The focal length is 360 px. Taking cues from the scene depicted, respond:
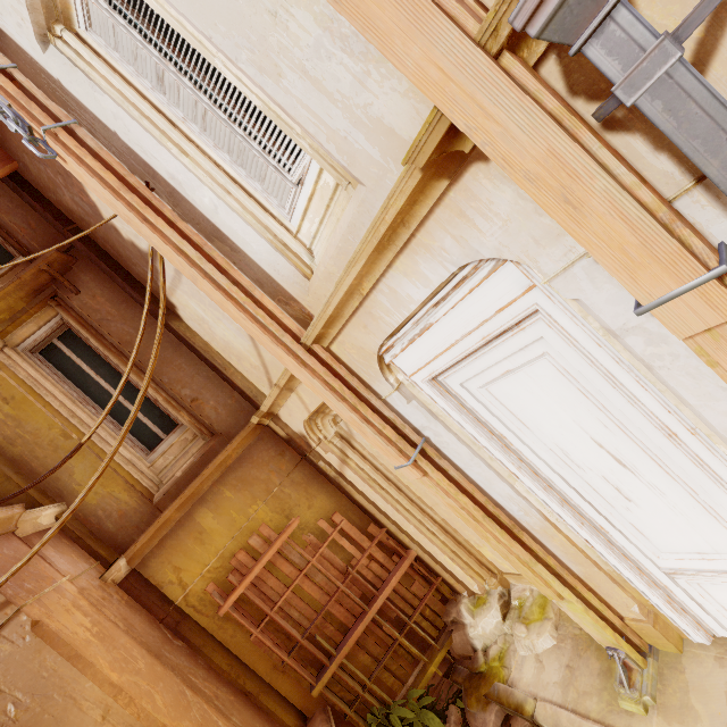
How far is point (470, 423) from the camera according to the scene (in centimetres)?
315

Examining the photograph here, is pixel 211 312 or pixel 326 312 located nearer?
pixel 326 312

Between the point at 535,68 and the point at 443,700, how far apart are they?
6.85 meters

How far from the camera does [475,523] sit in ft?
11.1

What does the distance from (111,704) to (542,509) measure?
4.05 meters

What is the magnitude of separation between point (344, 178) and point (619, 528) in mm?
3655

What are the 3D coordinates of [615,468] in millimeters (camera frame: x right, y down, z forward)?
(1924, 803, 2779)

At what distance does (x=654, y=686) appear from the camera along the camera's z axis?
132 inches

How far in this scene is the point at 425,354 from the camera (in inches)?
115

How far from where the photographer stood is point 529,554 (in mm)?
3422

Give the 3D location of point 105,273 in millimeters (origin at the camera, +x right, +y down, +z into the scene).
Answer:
(-3913, -1367, 5504)

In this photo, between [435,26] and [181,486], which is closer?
[435,26]

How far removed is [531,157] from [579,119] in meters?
0.19

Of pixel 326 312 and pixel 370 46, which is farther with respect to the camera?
pixel 326 312

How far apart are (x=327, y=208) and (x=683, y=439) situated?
9.59 feet

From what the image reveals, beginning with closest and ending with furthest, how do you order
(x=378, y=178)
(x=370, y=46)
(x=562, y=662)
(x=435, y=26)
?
1. (x=435, y=26)
2. (x=370, y=46)
3. (x=378, y=178)
4. (x=562, y=662)

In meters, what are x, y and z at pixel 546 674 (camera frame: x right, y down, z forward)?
(2.11, 3.58, 4.18)

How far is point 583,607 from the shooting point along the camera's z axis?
3.43m

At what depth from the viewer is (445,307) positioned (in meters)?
2.50

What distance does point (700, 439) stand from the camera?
6.91ft

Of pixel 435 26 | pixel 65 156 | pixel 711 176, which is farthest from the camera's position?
pixel 65 156

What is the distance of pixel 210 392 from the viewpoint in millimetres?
5555

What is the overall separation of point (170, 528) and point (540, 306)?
526 cm
